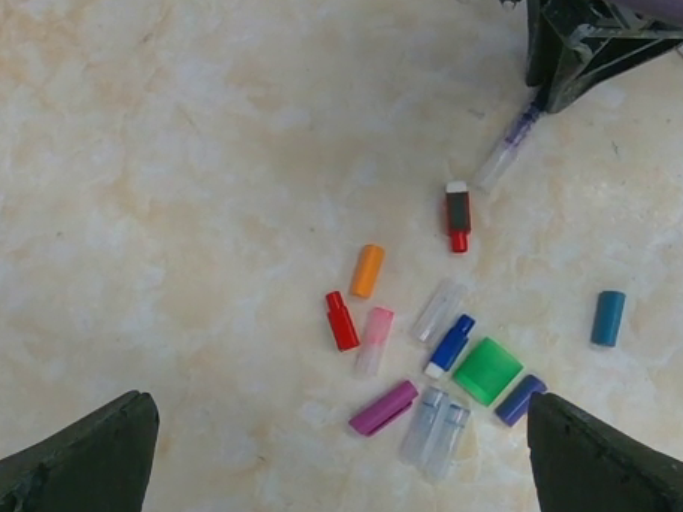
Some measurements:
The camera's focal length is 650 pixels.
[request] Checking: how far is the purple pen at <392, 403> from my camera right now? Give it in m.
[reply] 0.363
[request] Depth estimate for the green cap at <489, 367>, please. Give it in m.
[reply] 0.354
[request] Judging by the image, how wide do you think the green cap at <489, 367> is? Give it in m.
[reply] 0.026
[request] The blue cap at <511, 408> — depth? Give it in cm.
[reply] 35.5
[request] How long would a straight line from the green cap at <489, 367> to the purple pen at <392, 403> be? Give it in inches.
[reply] 2.2
